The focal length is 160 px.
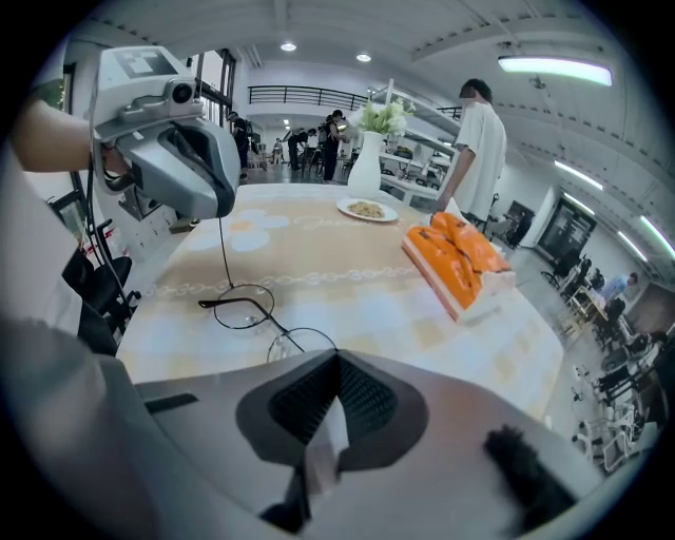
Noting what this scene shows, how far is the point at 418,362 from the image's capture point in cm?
11.9

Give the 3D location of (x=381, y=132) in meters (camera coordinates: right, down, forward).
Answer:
(0.115, -0.398, 0.359)

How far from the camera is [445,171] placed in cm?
210.8

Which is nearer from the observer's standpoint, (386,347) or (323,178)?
(386,347)

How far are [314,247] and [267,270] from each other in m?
0.080

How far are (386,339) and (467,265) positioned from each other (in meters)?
0.118

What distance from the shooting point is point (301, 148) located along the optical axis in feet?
10.390

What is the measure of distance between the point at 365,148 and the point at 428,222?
34.4 cm

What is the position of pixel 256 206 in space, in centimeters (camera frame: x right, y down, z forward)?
(-20.4, -15.9, 34.2)

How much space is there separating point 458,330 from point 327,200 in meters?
0.420

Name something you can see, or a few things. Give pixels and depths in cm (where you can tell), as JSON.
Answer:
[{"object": "person", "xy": [475, 149]}, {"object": "orange pack", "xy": [456, 258], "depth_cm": 16.4}]

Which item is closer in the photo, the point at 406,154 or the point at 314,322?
the point at 314,322

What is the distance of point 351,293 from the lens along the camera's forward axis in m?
0.172

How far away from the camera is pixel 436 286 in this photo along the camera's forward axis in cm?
18.4

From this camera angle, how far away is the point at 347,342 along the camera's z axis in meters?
0.128

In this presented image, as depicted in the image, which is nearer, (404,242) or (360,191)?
(404,242)

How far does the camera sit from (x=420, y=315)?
15.9 centimetres

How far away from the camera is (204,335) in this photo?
10.8 cm
